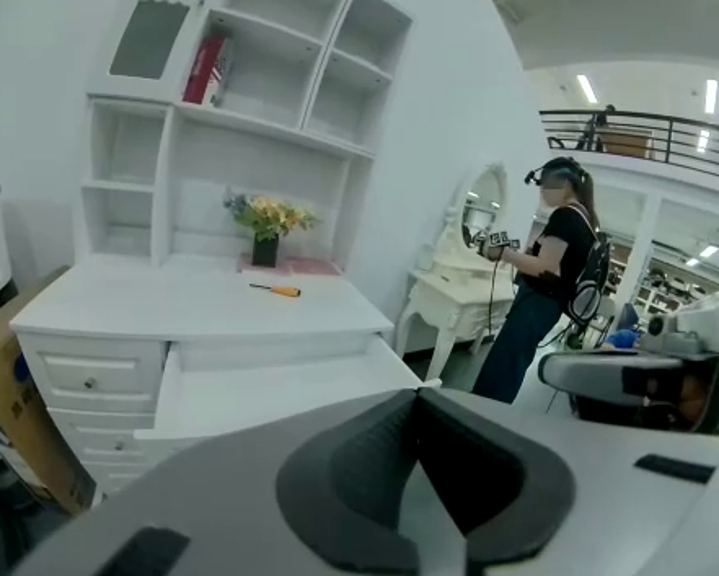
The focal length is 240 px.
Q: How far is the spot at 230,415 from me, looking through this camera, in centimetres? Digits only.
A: 50.4
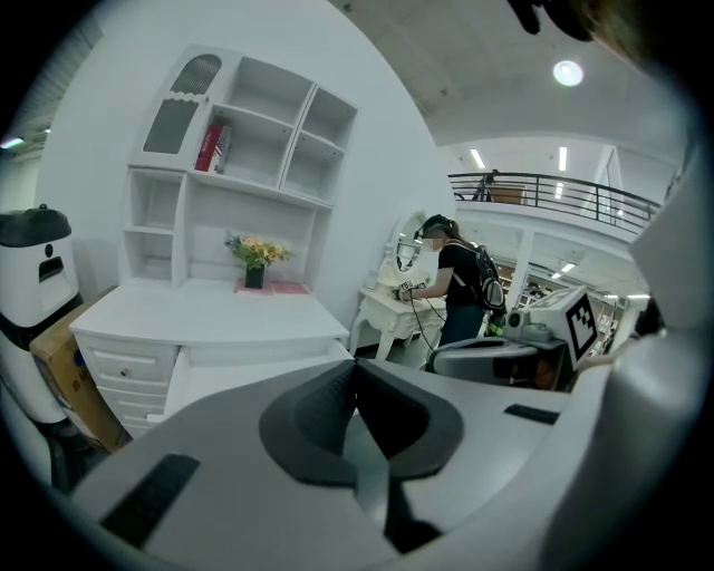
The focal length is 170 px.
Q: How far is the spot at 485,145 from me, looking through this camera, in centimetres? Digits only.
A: 310.8
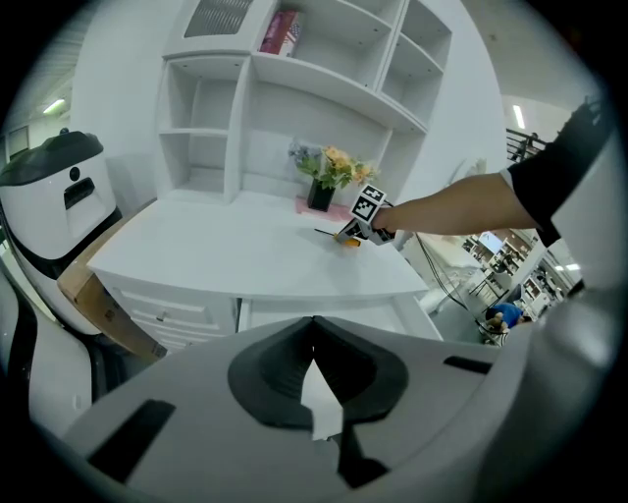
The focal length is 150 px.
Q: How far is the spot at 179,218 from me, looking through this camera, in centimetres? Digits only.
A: 36.0
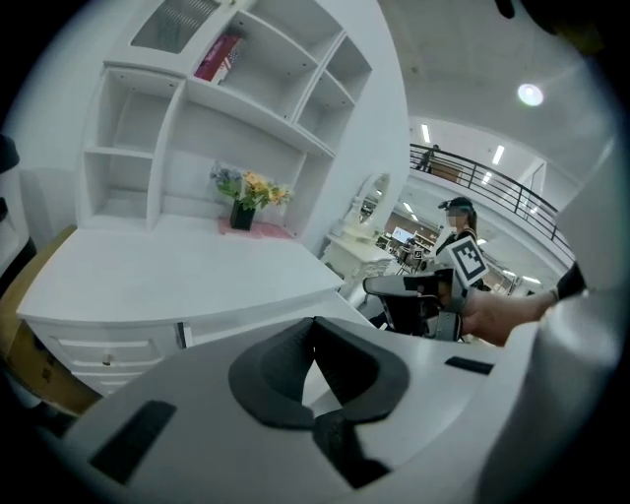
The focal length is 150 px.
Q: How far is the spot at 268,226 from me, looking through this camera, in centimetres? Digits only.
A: 87.5
